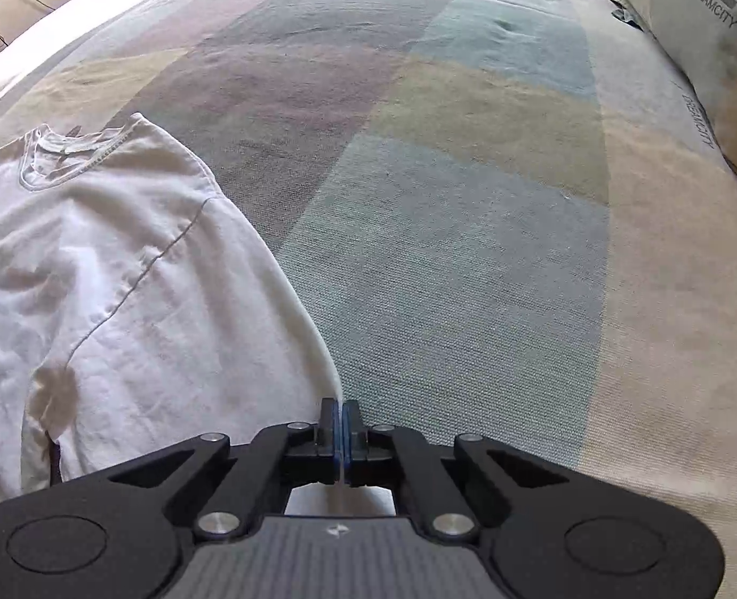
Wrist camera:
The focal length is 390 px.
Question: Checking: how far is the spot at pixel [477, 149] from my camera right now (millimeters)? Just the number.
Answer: 238

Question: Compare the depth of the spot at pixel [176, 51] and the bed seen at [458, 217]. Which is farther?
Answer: spot at pixel [176, 51]

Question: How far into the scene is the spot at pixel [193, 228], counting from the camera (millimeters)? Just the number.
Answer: 207

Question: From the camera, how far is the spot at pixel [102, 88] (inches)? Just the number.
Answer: 13.1

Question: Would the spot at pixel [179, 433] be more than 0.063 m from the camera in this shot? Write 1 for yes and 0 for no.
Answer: 1

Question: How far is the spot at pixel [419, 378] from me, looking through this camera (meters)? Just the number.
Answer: 0.168

